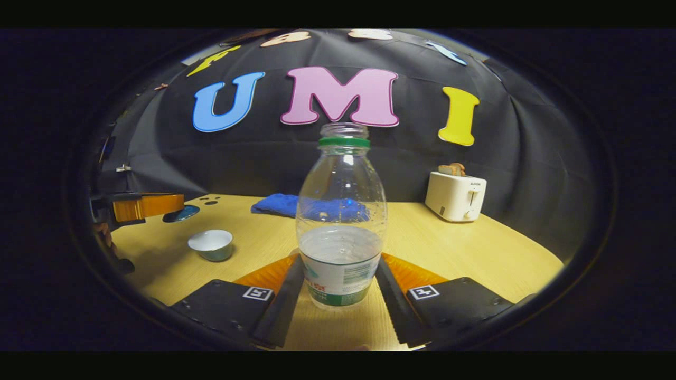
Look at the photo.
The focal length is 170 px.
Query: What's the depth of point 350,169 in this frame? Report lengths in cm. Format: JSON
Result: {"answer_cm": 10}
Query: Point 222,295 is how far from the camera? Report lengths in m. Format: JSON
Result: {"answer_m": 0.07}
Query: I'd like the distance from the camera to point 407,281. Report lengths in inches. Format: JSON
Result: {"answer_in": 4}
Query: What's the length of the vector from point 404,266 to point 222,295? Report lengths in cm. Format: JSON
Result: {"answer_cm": 12}
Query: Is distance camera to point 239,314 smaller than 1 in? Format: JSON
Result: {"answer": false}
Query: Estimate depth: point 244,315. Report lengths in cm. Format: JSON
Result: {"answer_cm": 5}
